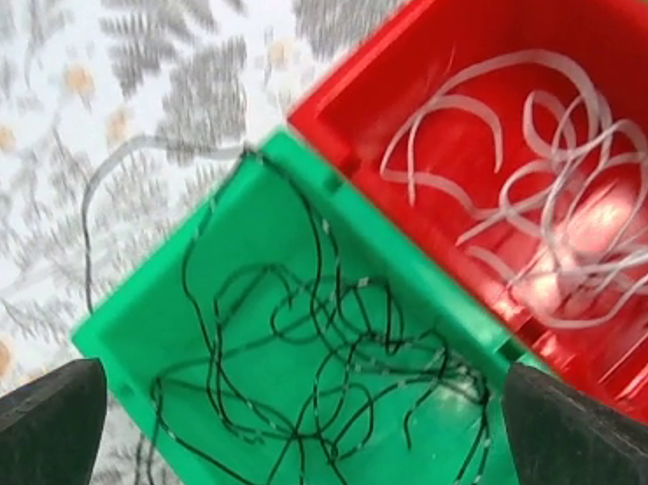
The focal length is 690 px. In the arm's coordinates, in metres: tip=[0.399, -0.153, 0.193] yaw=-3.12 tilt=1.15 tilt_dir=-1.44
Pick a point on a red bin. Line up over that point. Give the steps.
Red bin: pixel (359, 100)
Spot straight below the gripper: (399, 431)
Offset right in the picture ~ -0.004 m
Offset up in the picture ~ 0.128 m
Picture right, in the arm's axes = (cos(yaw), sin(yaw)) = (cos(-3.12), sin(-3.12)) = (-1.000, -0.022)
Picture up, in the arm's axes = (-sin(yaw), cos(yaw)) = (0.022, -1.000)
Move = offset right * picture right + offset up * picture up = -0.004 * (-1.000, -0.022) + 0.128 * (0.022, -1.000) = (0.007, -0.128) m
Target = tip + move = (0.399, -0.153) + (0.007, -0.128) = (0.406, -0.281) m
Distance to move = sqrt(0.007**2 + (-0.128)**2) = 0.128 m
Lined up before moving (within 0.02 m)? 0.128 >= 0.02, so no
